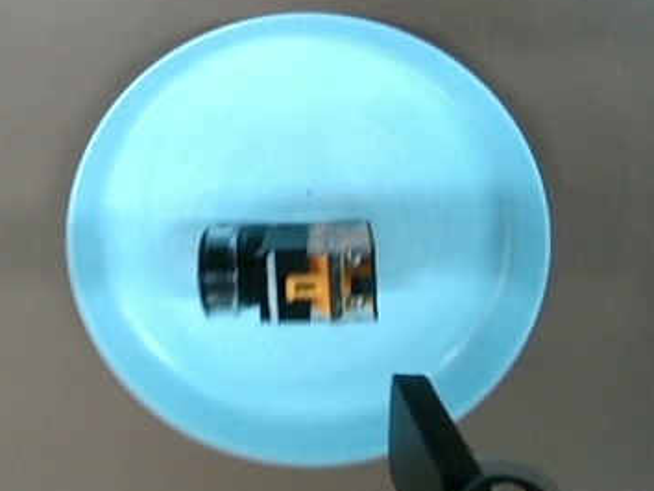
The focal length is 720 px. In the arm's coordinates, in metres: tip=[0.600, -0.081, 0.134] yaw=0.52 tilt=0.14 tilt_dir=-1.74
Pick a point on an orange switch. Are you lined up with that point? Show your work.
Orange switch: at (290, 270)
Spot straight below the gripper: (221, 253)
Error right in the image ≈ 0.025 m
Error up in the image ≈ -0.004 m
Image right, in the arm's axes = (cos(yaw), sin(yaw)) = (cos(0.52), sin(0.52)) = (0.868, 0.497)
Image up, in the arm's axes = (-sin(yaw), cos(yaw)) = (-0.497, 0.868)
Move = error right × image right + error up × image up = 0.025 × (0.868, 0.497) + (-0.004) × (-0.497, 0.868) = (0.024, 0.009) m
New position = tip + move = (0.600, -0.081) + (0.024, 0.009) = (0.624, -0.072) m
Distance to move = √(0.024² + 0.009²) = 0.026 m
Lined up (within 0.02 m)? 0.026 ≥ 0.02, so no
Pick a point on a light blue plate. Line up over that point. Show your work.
Light blue plate: at (311, 107)
Spot straight below the gripper: (221, 253)
Error right in the image ≈ 0.033 m
Error up in the image ≈ 0.051 m
Image right, in the arm's axes = (cos(yaw), sin(yaw)) = (cos(0.52), sin(0.52)) = (0.868, 0.497)
Image up, in the arm's axes = (-sin(yaw), cos(yaw)) = (-0.497, 0.868)
Move = error right × image right + error up × image up = 0.033 × (0.868, 0.497) + 0.051 × (-0.497, 0.868) = (0.003, 0.061) m
New position = tip + move = (0.600, -0.081) + (0.003, 0.061) = (0.603, -0.020) m
Distance to move = √(0.003² + 0.061²) = 0.061 m
Lined up before moving (within 0.02 m)? 0.061 ≥ 0.02, so no
